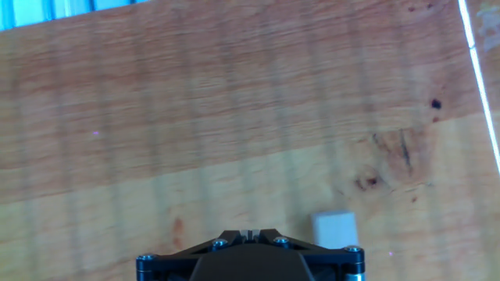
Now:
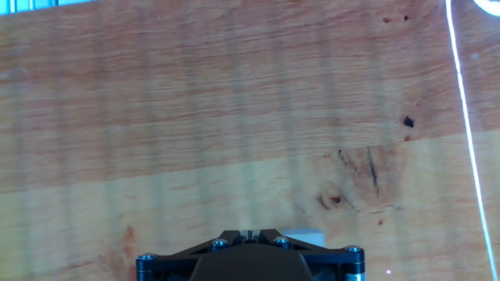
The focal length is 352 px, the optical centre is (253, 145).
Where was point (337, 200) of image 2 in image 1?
[373, 181]
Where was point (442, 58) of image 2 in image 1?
[463, 43]
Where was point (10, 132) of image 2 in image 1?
[56, 135]
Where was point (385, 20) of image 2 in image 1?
[410, 9]
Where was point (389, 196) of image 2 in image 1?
[422, 174]
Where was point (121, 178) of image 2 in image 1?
[169, 173]
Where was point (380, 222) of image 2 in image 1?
[413, 199]
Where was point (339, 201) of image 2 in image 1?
[375, 182]
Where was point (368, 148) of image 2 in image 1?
[400, 131]
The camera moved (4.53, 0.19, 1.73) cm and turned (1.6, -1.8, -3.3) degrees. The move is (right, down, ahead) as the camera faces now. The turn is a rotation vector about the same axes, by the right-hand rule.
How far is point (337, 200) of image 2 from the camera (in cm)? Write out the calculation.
Match in image 1: (373, 181)
Lens distortion: small
With the camera's turn undone = (373, 181) rotated by (-1.6, 1.8, 3.3) degrees = (383, 199)
Parallax in x = 383 - 337 = 46 px
Pixels from centre = 383 - 253 = 130 px
Depth = (focal length * move right - pixels from centre * move ahead) / parallax = (352 * 4.53 - 130 * 1.73) / 46 = (1594.56 - 224.9) / 46 = 1369.66 / 46 = 29.8 cm
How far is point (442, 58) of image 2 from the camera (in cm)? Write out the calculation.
Match in image 1: (463, 43)
Lens distortion: small
With the camera's turn undone = (463, 43) rotated by (-1.6, 1.8, 3.3) degrees = (482, 64)
Parallax in x = 482 - 442 = 40 px
Pixels from centre = 482 - 253 = 229 px
Depth = (focal length * move right - pixels from centre * move ahead) / parallax = (352 * 4.53 - 229 * 1.73) / 40 = (1594.56 - 396.17) / 40 = 1198.39 / 40 = 30.0 cm
